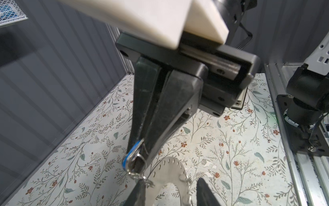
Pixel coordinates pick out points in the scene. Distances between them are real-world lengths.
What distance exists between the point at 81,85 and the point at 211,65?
2.185ft

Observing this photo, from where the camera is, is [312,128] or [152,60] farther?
[312,128]

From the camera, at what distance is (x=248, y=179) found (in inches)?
11.40

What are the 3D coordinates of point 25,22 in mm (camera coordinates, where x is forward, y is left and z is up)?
(448, 433, 233)

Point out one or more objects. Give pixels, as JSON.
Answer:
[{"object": "keyring", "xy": [138, 164]}]

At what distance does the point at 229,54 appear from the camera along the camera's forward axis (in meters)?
0.08

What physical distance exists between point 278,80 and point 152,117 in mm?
600

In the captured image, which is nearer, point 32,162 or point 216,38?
point 216,38

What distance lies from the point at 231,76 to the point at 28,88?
614 millimetres

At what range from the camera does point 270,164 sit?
300 millimetres

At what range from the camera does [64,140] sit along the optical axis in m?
0.54

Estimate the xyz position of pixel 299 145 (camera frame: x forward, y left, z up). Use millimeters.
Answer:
(305, -325, -95)

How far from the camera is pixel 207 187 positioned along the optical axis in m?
0.08

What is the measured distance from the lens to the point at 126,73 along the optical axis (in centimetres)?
88.0

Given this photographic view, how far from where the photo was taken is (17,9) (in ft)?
1.14

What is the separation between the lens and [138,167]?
9.8cm

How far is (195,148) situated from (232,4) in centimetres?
33.2
